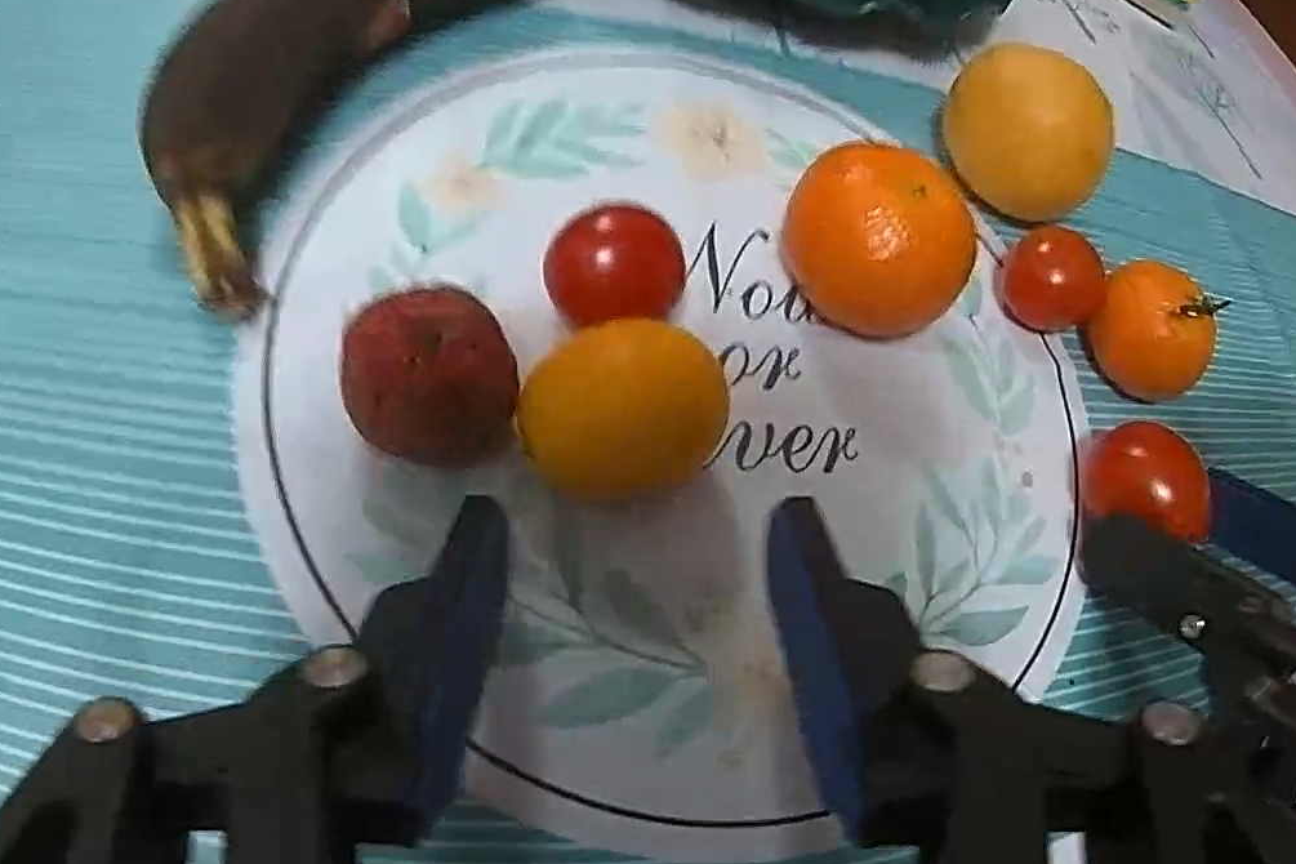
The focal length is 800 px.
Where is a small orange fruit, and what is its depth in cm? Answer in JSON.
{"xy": [622, 409], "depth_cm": 12.6}
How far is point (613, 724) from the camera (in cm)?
12.1
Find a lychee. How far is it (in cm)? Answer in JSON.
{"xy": [428, 373], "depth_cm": 12.4}
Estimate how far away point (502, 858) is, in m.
0.104
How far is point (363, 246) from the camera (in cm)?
16.3
